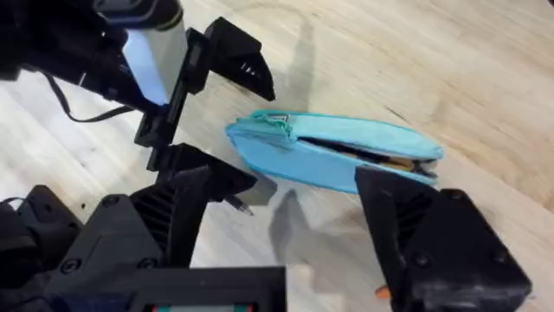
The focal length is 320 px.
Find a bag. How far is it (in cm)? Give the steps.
Location: (306, 147)
Opposite edges: (232, 141), (431, 164)
Size in the image = √((431 - 232)² + (164 - 141)²) = 200 px
True size ≈ 22.5 cm
Depth = focal length · true size / size in the image = 320 · 22.5 / 200 = 36.0 cm
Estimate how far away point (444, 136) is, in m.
0.373
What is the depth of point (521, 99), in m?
0.362
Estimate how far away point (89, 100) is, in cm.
49.1
